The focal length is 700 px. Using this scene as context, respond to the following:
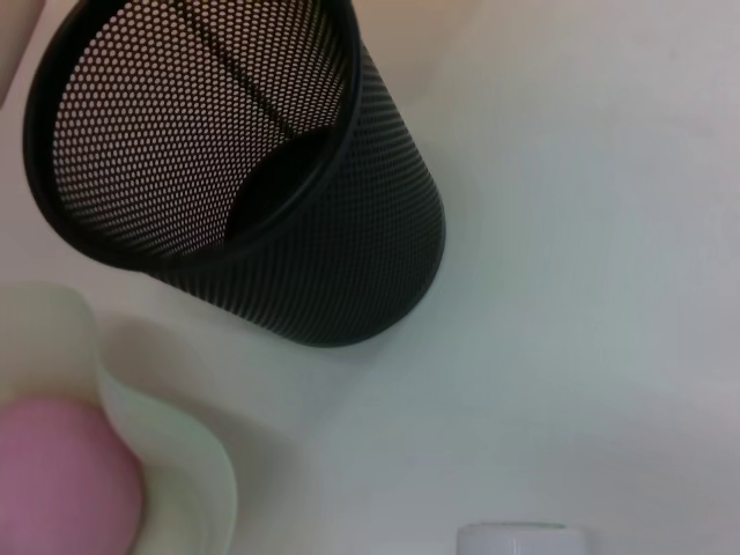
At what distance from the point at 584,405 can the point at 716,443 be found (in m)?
0.036

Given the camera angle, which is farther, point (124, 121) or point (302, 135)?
point (302, 135)

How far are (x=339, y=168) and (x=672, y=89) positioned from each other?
0.140m

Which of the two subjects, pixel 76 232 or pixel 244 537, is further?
pixel 244 537

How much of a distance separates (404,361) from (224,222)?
8.0 cm

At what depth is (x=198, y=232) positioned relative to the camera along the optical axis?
9.17 inches

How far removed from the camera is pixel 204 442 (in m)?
0.195

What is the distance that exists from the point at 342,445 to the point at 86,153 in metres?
0.119

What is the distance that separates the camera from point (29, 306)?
22.0 centimetres

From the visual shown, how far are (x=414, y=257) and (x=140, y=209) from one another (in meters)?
0.081

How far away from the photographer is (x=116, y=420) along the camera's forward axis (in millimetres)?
208

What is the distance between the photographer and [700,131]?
22.3cm

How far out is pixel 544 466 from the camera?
211 millimetres

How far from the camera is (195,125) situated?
219mm

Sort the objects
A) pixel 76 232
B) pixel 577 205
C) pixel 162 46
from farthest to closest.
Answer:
1. pixel 577 205
2. pixel 162 46
3. pixel 76 232

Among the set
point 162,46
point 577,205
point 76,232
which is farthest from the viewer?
point 577,205

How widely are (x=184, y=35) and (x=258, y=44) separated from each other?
0.071ft

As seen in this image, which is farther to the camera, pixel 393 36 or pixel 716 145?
pixel 393 36

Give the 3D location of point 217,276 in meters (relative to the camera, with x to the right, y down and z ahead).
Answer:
(-0.032, -0.001, 0.155)

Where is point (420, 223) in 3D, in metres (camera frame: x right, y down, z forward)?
(0.017, -0.017, 0.207)

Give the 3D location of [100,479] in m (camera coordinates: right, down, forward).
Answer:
(-0.082, 0.062, 0.222)

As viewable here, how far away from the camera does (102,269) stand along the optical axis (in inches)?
11.03

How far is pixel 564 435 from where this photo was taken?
0.211 metres
